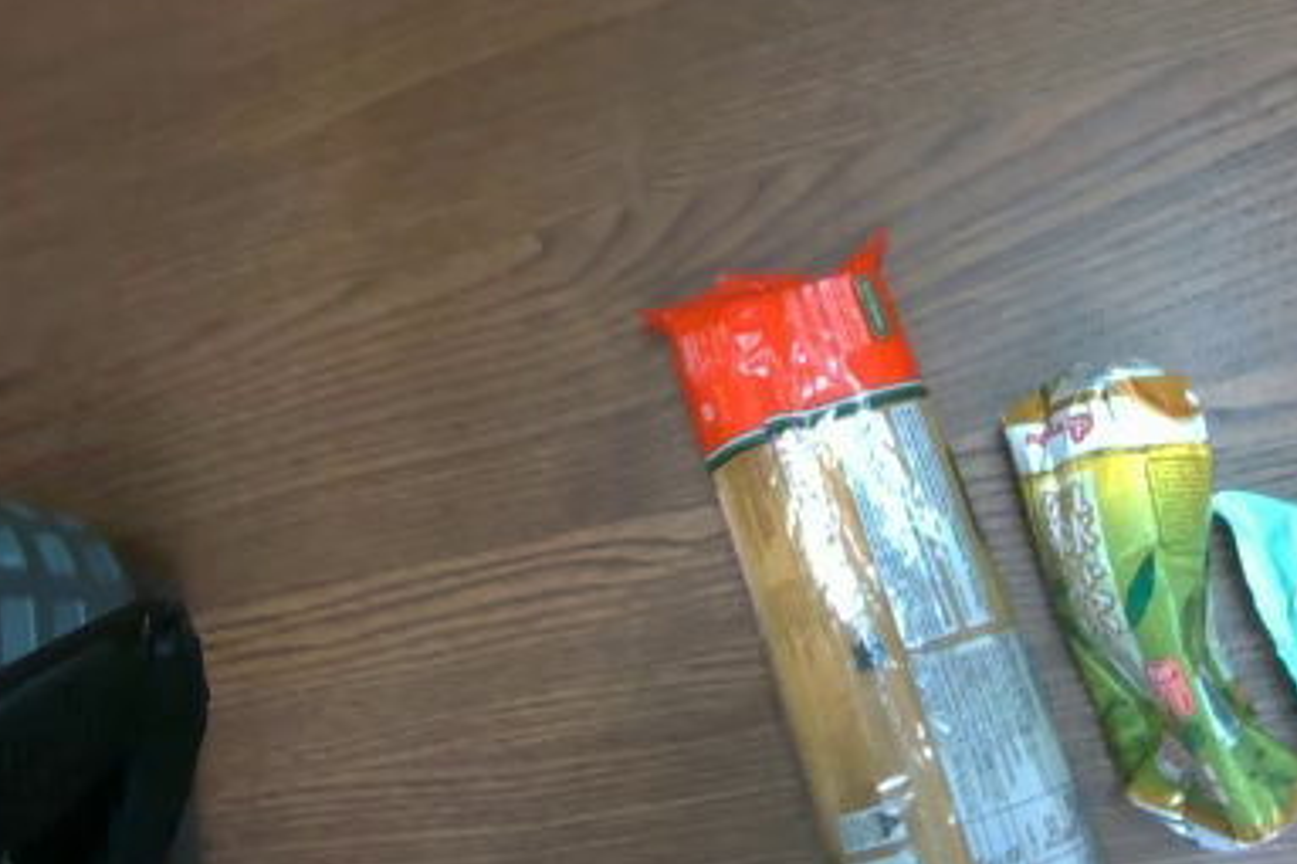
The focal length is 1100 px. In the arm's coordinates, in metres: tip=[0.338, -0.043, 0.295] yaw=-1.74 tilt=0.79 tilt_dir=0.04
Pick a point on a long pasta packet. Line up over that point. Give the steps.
Long pasta packet: at (919, 723)
Spot straight below the gripper: (939, 635)
Error right in the image ≈ -0.007 m
Error up in the image ≈ -0.026 m
Image right, in the arm's axes = (cos(yaw), sin(yaw)) = (cos(-1.74), sin(-1.74)) = (-0.168, -0.986)
Image up, in the arm's axes = (-sin(yaw), cos(yaw)) = (0.986, -0.168)
Move = error right * image right + error up * image up = -0.007 * (-0.168, -0.986) + (-0.026) * (0.986, -0.168) = (-0.024, 0.011) m
New position = tip + move = (0.338, -0.043) + (-0.024, 0.011) = (0.314, -0.032) m
Length of the move = sqrt((-0.024)^2 + 0.011^2) = 0.026 m
Lined up before moving (within 0.02 m)? 0.026 >= 0.02, so no
